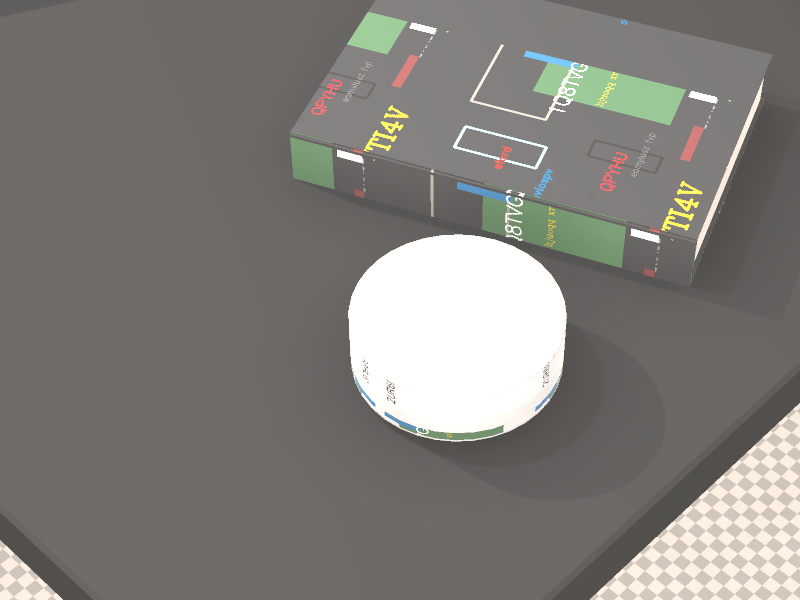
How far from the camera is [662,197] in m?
0.761

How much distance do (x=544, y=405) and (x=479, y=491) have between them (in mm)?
46

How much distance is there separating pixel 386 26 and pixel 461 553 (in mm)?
273

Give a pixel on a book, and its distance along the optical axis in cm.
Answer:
[538, 126], 79.2 cm

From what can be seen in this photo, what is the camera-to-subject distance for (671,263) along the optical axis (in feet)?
2.489

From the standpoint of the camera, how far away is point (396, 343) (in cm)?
70.1

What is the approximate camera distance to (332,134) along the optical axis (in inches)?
31.13

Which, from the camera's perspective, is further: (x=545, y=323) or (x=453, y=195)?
(x=453, y=195)

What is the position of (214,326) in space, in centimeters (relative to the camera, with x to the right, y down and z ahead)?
(-7.6, 1.1, 75.5)

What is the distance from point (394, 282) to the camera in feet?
2.368

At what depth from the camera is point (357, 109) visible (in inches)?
31.54

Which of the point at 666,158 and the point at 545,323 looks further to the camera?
the point at 666,158

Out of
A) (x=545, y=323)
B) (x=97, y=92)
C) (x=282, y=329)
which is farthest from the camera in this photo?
(x=97, y=92)

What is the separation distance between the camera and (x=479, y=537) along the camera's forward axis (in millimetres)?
682

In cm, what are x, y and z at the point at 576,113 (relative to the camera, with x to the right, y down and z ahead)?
(7.7, -8.1, 79.7)

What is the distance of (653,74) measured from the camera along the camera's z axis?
0.813 m

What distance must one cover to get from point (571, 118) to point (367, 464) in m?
0.189

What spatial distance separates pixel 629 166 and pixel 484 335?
119 mm
